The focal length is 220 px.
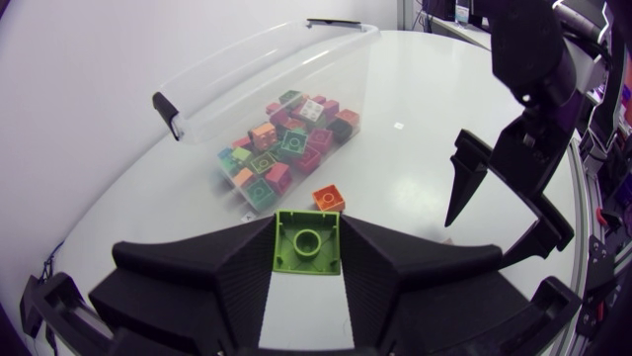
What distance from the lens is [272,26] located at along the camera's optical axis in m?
0.609

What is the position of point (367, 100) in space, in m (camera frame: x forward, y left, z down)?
(0.445, -0.128, -0.127)

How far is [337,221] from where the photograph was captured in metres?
0.101

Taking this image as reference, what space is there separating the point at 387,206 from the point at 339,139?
12.7cm

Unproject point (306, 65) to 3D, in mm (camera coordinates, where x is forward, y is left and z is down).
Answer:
(195, 0, -89)

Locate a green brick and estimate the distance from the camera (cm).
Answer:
(307, 240), 10.3 cm

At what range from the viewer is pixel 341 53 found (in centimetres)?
21.9

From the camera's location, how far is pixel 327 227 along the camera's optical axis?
10.6cm

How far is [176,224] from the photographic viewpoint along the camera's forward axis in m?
0.304

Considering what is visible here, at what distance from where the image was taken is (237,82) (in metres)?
0.332

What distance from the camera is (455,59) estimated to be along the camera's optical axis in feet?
1.826

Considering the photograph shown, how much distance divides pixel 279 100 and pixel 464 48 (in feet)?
2.798

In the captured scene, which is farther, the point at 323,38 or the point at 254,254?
the point at 323,38

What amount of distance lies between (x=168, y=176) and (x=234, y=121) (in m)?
0.318

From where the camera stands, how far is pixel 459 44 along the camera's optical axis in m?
0.656

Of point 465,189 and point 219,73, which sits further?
point 219,73

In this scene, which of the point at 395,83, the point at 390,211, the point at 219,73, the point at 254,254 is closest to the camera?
the point at 254,254

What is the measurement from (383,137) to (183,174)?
372 millimetres
